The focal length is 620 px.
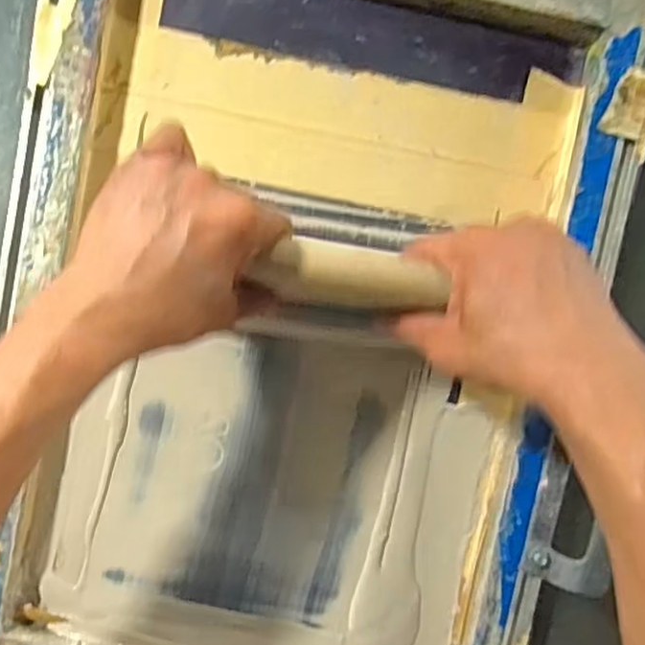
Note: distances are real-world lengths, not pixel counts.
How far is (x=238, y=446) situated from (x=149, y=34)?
28.7 cm

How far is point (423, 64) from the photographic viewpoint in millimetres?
463

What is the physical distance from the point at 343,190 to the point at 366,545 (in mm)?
254

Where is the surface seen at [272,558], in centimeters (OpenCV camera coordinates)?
(-3.7, 17.3, 43.4)

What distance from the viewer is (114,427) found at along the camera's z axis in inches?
16.50

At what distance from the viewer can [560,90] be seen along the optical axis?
1.548 ft

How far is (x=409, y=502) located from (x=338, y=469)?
57 mm

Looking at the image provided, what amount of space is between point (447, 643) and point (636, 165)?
1.165 ft

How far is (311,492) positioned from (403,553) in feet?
0.266

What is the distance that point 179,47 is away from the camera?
0.438 m

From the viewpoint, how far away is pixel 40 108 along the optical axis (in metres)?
0.400

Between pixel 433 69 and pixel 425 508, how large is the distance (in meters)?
0.307

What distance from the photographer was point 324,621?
0.441m

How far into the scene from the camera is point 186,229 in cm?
28.2

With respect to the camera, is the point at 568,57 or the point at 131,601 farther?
the point at 568,57

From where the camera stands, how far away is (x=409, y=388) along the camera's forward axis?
0.451 m

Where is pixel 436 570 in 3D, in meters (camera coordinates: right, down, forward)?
(0.082, 0.186, 0.456)

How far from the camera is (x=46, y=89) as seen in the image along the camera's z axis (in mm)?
401

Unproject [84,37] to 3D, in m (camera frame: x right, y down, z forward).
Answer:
(-0.154, -0.179, 0.406)
